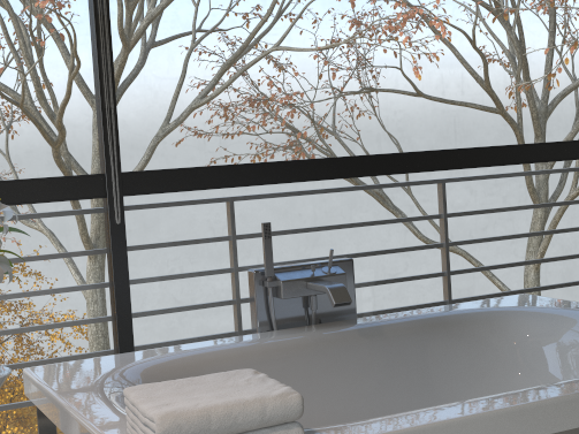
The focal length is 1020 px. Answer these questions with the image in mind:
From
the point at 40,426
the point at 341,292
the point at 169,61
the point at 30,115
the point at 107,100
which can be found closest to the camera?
the point at 40,426

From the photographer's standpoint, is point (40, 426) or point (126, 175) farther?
point (126, 175)

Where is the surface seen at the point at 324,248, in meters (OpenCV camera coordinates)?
(0.20, 0.18, 5.77)

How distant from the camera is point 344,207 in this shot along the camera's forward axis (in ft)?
19.3

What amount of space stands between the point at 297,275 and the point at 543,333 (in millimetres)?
885

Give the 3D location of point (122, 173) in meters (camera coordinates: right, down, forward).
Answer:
(-0.64, -0.17, 3.92)

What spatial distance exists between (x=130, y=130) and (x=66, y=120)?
35 cm

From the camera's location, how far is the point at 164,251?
5452 mm

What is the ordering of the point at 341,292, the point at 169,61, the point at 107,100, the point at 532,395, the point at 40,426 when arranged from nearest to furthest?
the point at 532,395 < the point at 40,426 < the point at 341,292 < the point at 107,100 < the point at 169,61

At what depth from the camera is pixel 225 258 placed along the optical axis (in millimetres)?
5520

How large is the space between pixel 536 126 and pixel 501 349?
1678 cm

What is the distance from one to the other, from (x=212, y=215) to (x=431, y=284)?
4.75 ft

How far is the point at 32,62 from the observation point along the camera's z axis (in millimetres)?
14903

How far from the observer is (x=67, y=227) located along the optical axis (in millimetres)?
5317

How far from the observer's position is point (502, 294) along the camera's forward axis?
814 centimetres

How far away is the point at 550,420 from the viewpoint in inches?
95.2

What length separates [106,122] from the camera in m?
3.86

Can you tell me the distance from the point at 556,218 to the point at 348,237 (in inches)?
573

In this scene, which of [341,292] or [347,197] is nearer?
[341,292]

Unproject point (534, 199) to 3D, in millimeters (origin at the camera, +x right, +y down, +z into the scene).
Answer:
(4649, -329, 19304)

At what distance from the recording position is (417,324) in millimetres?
3618

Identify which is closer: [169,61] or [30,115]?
[169,61]

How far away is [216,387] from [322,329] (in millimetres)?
1328
